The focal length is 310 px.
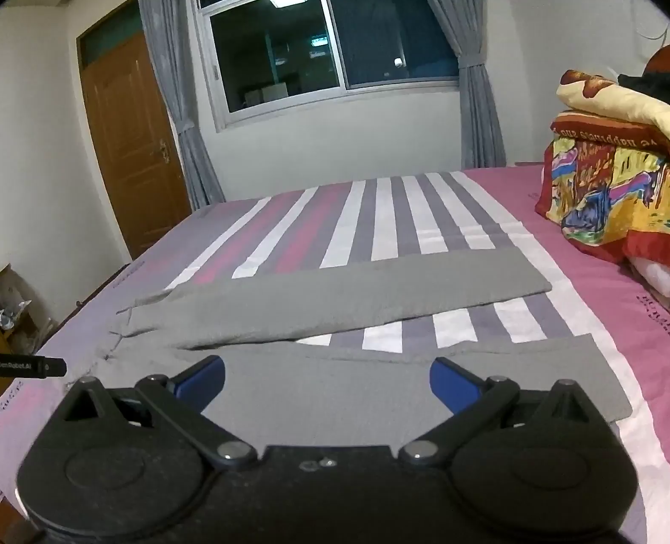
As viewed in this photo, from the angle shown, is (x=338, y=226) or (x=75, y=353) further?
(x=338, y=226)

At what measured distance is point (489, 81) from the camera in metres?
1.55

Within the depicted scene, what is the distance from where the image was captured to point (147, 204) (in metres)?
2.15

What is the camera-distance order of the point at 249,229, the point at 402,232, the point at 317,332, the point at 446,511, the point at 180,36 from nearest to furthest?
the point at 446,511 < the point at 317,332 < the point at 402,232 < the point at 249,229 < the point at 180,36

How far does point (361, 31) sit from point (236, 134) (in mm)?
1059

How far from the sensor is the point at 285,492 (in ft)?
0.14

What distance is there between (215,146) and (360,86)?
1.03 m

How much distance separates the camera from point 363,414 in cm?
32.1

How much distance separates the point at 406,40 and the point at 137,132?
1.97 meters

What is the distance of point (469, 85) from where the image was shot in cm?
152.5

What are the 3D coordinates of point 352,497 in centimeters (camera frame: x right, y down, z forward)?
(0.3, 3.7, 4.3)

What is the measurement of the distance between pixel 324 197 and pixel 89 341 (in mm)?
912

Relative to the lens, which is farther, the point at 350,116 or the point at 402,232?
the point at 350,116

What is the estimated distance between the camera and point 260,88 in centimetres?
181.4

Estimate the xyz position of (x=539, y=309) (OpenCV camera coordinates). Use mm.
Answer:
(309, 55, 407)

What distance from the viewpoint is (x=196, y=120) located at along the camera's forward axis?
5.962ft

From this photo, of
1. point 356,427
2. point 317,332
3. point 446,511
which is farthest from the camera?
point 317,332

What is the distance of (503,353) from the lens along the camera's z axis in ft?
1.16

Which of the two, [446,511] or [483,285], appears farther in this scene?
[483,285]

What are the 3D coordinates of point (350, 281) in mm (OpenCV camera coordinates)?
(29, 18, 577)

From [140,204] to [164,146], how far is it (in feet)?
1.78

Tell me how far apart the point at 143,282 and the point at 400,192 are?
86.2 centimetres

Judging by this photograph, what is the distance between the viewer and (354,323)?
0.47 m
